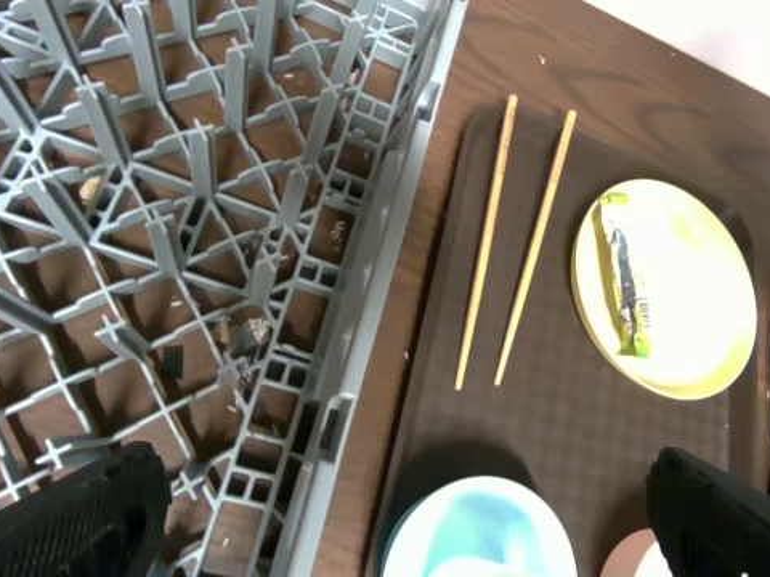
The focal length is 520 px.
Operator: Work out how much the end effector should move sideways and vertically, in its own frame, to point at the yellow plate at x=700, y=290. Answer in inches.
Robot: right by 10.1 inches, then down by 5.1 inches
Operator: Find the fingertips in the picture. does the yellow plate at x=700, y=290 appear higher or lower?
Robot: higher
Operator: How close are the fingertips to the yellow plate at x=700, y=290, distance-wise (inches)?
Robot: 17.4 inches
